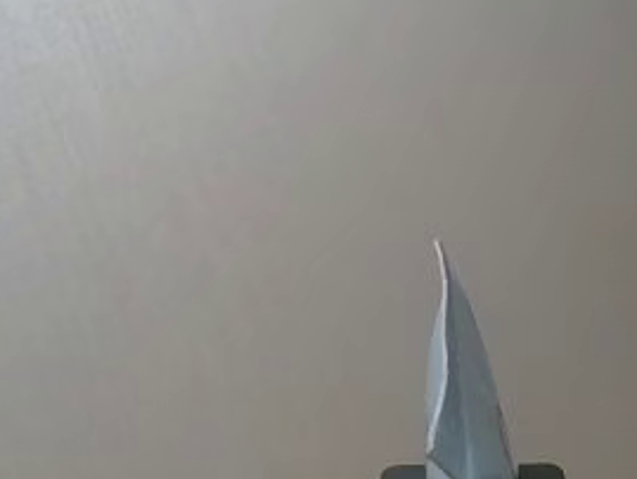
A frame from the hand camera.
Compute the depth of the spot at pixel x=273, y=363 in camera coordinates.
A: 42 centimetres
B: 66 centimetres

A

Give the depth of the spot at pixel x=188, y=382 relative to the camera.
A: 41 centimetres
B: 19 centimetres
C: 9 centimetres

A

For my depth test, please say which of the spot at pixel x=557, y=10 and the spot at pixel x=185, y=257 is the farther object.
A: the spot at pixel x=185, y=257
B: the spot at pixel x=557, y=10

B

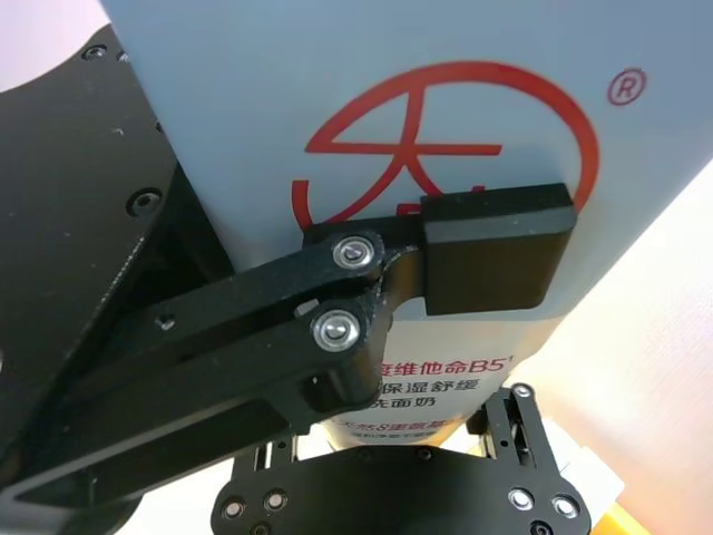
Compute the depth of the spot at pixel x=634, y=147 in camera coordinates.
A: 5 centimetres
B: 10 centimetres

A

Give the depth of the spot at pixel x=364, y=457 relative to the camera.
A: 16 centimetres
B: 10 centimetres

B

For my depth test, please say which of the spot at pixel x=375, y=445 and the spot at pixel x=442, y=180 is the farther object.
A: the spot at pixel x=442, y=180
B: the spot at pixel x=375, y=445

B

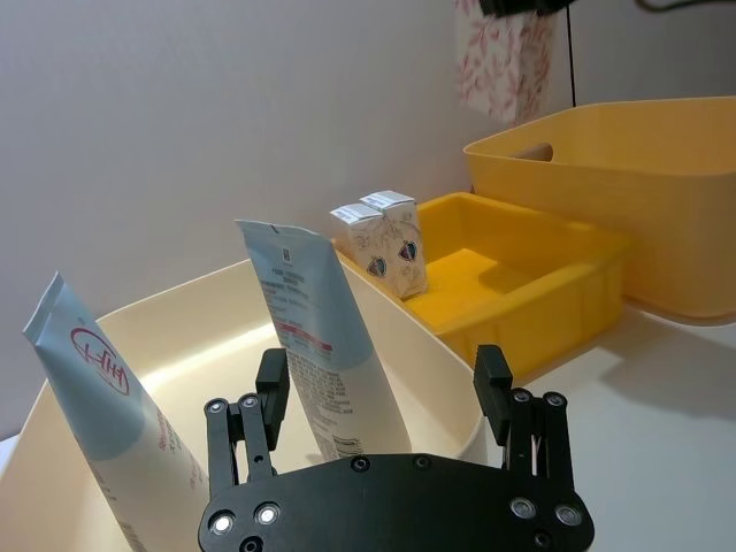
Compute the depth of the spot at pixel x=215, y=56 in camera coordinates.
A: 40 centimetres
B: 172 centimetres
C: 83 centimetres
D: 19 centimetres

A

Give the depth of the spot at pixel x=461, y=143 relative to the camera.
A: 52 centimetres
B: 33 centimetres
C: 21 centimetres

A

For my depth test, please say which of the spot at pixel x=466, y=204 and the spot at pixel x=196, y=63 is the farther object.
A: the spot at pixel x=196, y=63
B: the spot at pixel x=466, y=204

B

